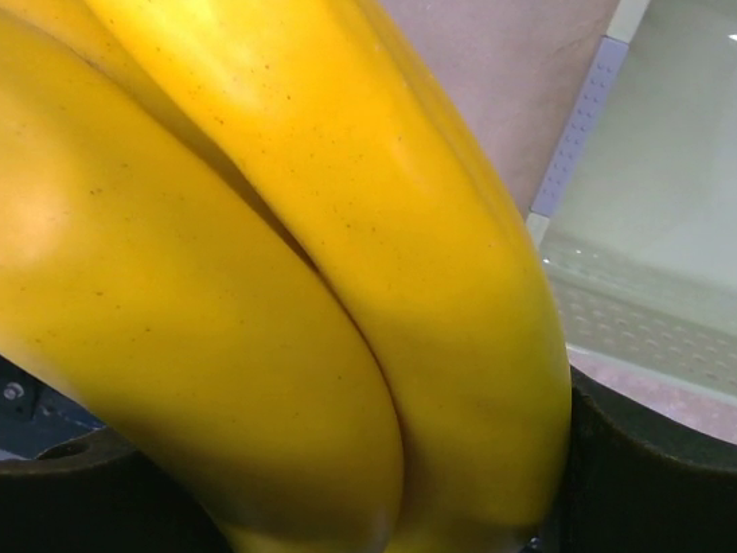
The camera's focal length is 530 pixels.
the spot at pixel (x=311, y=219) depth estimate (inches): 2.9
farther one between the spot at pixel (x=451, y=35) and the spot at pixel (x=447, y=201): spot at pixel (x=451, y=35)
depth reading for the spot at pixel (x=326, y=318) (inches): 3.0
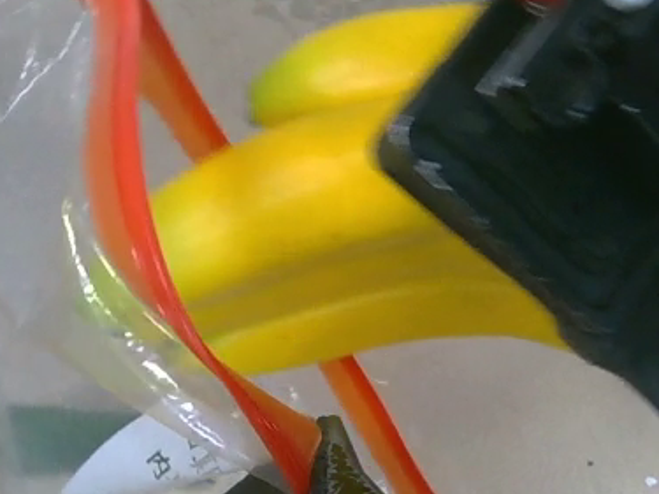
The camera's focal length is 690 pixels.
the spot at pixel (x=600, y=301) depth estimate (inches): 4.5
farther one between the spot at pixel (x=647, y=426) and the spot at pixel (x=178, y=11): spot at pixel (x=178, y=11)
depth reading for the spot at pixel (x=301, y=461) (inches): 4.4
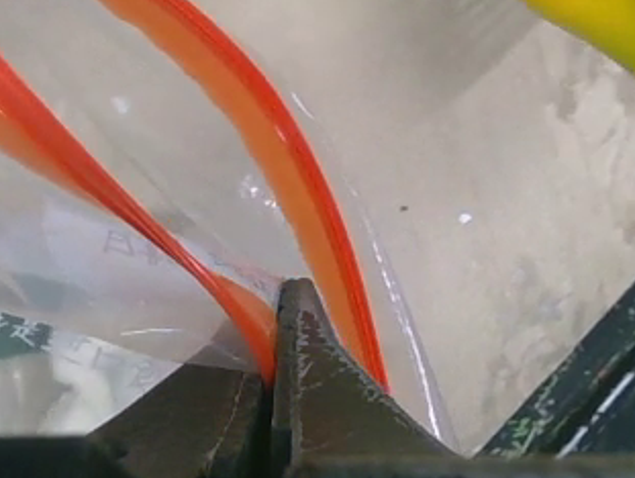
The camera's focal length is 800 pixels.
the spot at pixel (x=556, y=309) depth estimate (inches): 15.6
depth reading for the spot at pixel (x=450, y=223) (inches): 14.3
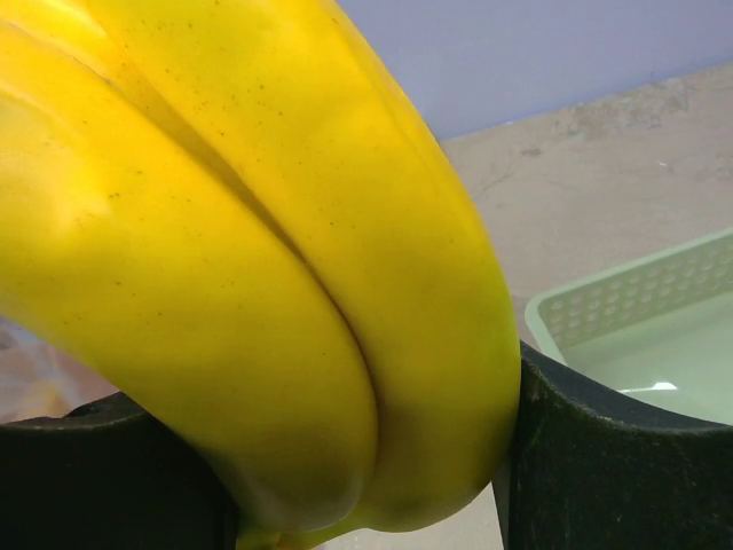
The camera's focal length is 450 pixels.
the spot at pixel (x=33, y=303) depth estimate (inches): 2.4
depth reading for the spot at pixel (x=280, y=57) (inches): 2.5
